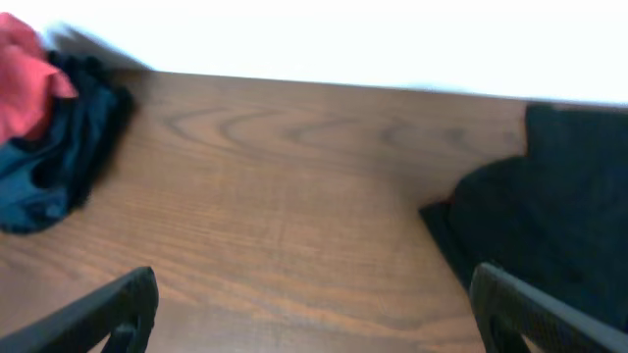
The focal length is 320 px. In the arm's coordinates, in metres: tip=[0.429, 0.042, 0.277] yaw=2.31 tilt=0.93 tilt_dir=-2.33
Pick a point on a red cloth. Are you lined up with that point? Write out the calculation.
Red cloth: pixel (33, 82)
Going straight down, the gripper lands at: (337, 331)
Gap right in the image ~ -0.337 m
Gap up in the image ~ 0.252 m
Image right, in the arm's axes = (cos(yaw), sin(yaw)) = (cos(2.31), sin(2.31)) = (-0.674, 0.739)
Image up, in the arm's axes = (-sin(yaw), cos(yaw)) = (-0.739, -0.674)
Move = gap right * image right + gap up * image up = -0.337 * (-0.674, 0.739) + 0.252 * (-0.739, -0.674) = (0.041, -0.419) m
Target = tip + move = (0.429, 0.042) + (0.041, -0.419) = (0.470, -0.377) m
Length of the move = sqrt(0.041**2 + (-0.419)**2) = 0.421 m
Lined up (within 0.02 m)? 0.421 >= 0.02, so no
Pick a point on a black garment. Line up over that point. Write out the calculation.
Black garment: pixel (533, 219)
Going straight down, the gripper lands at: (337, 331)
Gap right in the image ~ 0.233 m
Gap up in the image ~ 0.118 m
Image right, in the arm's axes = (cos(yaw), sin(yaw)) = (cos(2.31), sin(2.31)) = (-0.674, 0.739)
Image up, in the arm's axes = (-sin(yaw), cos(yaw)) = (-0.739, -0.674)
Move = gap right * image right + gap up * image up = 0.233 * (-0.674, 0.739) + 0.118 * (-0.739, -0.674) = (-0.244, 0.093) m
Target = tip + move = (0.429, 0.042) + (-0.244, 0.093) = (0.185, 0.135) m
Length of the move = sqrt((-0.244)**2 + 0.093**2) = 0.261 m
Lined up before the move (within 0.02 m)? 0.261 >= 0.02, so no
